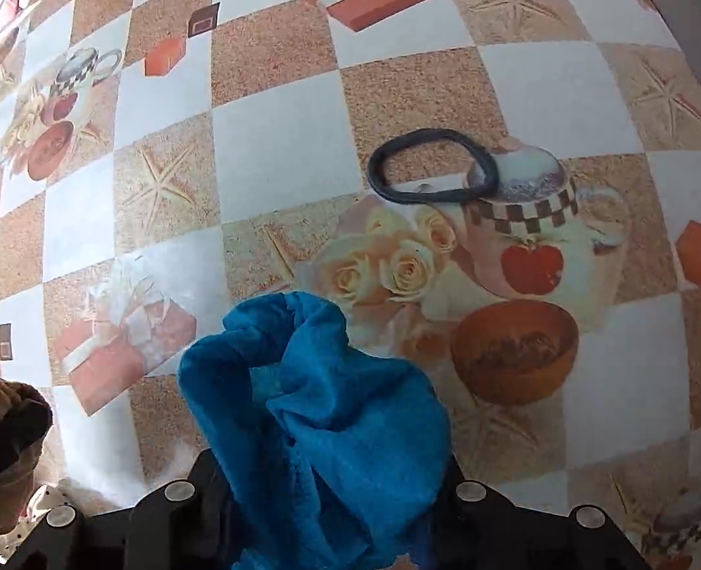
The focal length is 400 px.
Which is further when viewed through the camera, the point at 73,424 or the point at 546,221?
the point at 73,424

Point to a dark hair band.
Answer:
[429, 166]

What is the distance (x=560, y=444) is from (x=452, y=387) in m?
0.06

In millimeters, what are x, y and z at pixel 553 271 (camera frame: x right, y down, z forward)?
(84, -7, 153)

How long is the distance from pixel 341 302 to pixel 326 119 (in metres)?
0.09

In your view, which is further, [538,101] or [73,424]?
[73,424]

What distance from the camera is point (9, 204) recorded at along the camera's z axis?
0.725 feet

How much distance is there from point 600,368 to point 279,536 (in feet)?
0.46

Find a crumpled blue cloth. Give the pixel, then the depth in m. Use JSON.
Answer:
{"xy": [321, 426], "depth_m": 0.080}

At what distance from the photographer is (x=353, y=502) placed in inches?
2.87

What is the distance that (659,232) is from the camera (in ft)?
0.47

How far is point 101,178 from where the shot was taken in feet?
0.66

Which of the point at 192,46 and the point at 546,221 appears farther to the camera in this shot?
the point at 192,46

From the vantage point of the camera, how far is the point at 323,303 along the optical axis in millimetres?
103

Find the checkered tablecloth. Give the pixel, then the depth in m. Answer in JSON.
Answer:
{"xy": [255, 138], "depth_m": 0.184}

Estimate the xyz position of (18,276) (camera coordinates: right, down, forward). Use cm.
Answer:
(-22.7, -1.0, 21.0)

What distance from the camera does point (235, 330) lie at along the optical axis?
100 millimetres

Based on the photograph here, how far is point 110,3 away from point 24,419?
30.6cm

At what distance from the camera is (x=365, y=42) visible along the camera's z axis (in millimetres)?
179

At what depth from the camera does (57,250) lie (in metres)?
0.20
